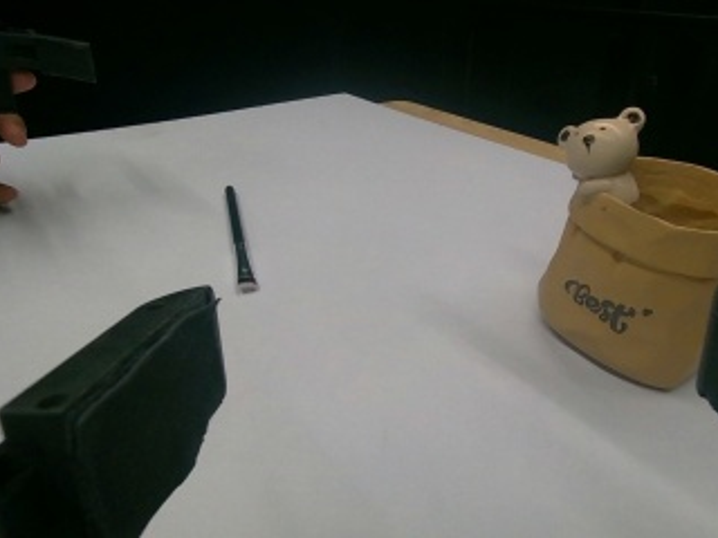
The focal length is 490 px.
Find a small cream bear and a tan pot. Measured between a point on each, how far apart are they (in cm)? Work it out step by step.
Small cream bear: at (604, 153), depth: about 18.7 cm
Tan pot: at (658, 297), depth: about 18.7 cm
Offset in the image plane: about 5.9 cm
Depth offset = 18.7 - 18.7 = 0.0 cm
Distance = sqrt(offset in the image plane^2 + depth offset^2) = sqrt(5.9^2 + 0.0^2) = 5.9 cm
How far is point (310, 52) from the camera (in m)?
1.27
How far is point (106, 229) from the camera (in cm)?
32.4
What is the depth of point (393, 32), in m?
1.41
